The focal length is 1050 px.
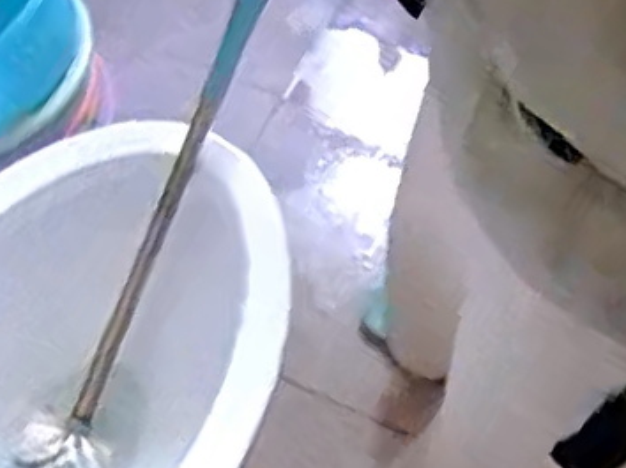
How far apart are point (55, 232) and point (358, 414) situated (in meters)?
0.469

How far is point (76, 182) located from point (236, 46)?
20.0cm

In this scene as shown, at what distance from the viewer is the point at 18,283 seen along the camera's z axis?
0.976 metres

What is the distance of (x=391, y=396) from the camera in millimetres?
1291

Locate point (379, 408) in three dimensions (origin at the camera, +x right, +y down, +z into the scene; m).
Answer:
(0.080, 0.212, 1.280)

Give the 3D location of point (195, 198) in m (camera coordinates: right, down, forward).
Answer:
(-0.112, -0.034, 1.001)

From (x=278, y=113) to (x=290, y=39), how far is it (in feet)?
0.232

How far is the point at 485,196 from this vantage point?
500 mm

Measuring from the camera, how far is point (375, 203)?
1407 millimetres

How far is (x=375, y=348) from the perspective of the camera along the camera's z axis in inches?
51.62

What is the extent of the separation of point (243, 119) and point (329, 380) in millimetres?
415

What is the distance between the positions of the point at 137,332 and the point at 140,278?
5.3cm

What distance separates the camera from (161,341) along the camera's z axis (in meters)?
1.003

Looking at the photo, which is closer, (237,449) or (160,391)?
(237,449)

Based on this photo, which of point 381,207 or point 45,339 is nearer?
point 45,339

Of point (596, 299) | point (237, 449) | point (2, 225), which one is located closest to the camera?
point (596, 299)

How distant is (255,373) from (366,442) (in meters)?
0.427

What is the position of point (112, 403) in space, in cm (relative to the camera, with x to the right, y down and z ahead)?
(-19.0, 16.0, 98.3)

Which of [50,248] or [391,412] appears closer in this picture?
[50,248]

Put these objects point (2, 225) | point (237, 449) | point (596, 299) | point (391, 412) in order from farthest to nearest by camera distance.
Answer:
point (391, 412) > point (2, 225) > point (237, 449) > point (596, 299)

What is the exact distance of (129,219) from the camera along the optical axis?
1033 millimetres

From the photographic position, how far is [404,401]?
50.81 inches

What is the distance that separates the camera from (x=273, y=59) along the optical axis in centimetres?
100.5
